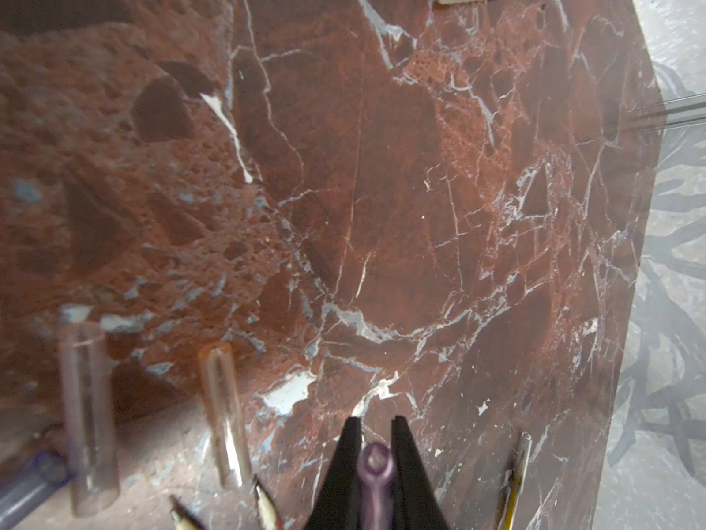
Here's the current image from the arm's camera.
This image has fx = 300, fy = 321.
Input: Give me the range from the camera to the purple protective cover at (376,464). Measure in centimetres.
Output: Approx. 7.3 cm
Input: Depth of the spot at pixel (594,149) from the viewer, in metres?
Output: Approx. 0.279 m
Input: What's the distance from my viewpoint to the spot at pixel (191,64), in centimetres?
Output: Approx. 9.2 cm
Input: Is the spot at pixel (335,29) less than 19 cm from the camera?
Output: Yes
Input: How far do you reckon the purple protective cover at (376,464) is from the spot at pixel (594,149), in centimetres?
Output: Approx. 35.0 cm
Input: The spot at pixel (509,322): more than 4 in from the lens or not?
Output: Yes
